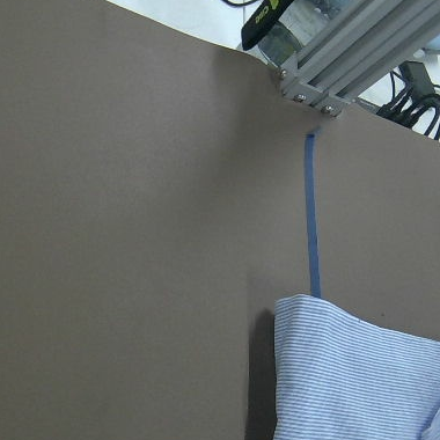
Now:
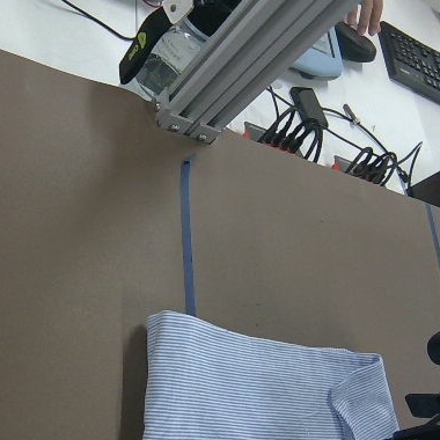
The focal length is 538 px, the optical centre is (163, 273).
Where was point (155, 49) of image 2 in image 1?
[286, 12]
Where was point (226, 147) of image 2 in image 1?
[351, 121]
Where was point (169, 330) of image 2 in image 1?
[304, 316]
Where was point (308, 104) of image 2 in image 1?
[420, 80]
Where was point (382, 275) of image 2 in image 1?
out of view
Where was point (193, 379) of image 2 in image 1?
[326, 370]
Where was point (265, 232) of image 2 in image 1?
[390, 214]
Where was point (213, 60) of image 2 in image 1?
[360, 22]
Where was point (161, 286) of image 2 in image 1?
[286, 268]
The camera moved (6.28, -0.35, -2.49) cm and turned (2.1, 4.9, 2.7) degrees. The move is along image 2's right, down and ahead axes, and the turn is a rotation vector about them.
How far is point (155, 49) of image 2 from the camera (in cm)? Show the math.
Same point in image 1: (286, 12)
Lens distortion: small
With the camera's turn undone = (286, 12) rotated by (-2.1, -4.9, -2.7) degrees = (225, 35)
Disparity in x = 225 - 155 = 70 px
Pixels from centre = 225 - 163 = 62 px
Depth = (focal length * move right - pixels from centre * move ahead) / disparity = (538 * 6.28 - 62 * (-2.49)) / 70 = (3378.64 - (-154.38)) / 70 = 3533.02 / 70 = 50.5 cm
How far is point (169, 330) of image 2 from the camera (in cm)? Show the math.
Same point in image 1: (304, 316)
Lens distortion: small
With the camera's turn undone = (304, 316) rotated by (-2.1, -4.9, -2.7) degrees = (258, 329)
Disparity in x = 258 - 169 = 89 px
Pixels from centre = 258 - 163 = 95 px
Depth = (focal length * move right - pixels from centre * move ahead) / disparity = (538 * 6.28 - 95 * (-2.49)) / 89 = (3378.64 - (-236.55)) / 89 = 3615.19 / 89 = 40.6 cm
